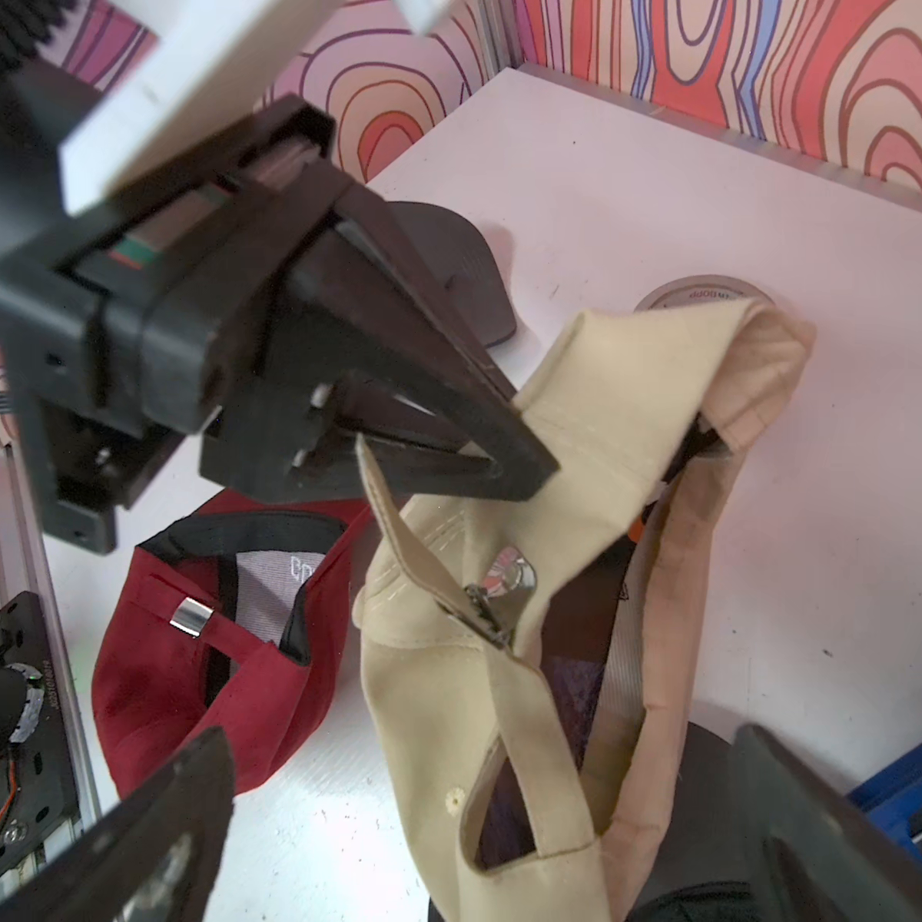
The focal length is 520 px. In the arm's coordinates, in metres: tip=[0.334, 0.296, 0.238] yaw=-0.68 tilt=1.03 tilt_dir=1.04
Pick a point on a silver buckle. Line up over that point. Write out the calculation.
Silver buckle: at (190, 616)
Where the gripper would land: (589, 786)
Offset right in the image ≈ -0.244 m
Offset up in the image ≈ 0.088 m
Image right, in the arm's axes = (cos(yaw), sin(yaw)) = (cos(-0.68), sin(-0.68)) = (0.778, -0.629)
Image up, in the arm's axes = (-sin(yaw), cos(yaw)) = (0.629, 0.778)
Move = offset right * image right + offset up * image up = -0.244 * (0.778, -0.629) + 0.088 * (0.629, 0.778) = (-0.134, 0.222) m
Goal = tip + move = (0.334, 0.296) + (-0.134, 0.222) = (0.200, 0.518) m
Length of the move = sqrt((-0.134)^2 + 0.222^2) = 0.259 m
Already lined up (within 0.02 m)? 0.259 >= 0.02, so no
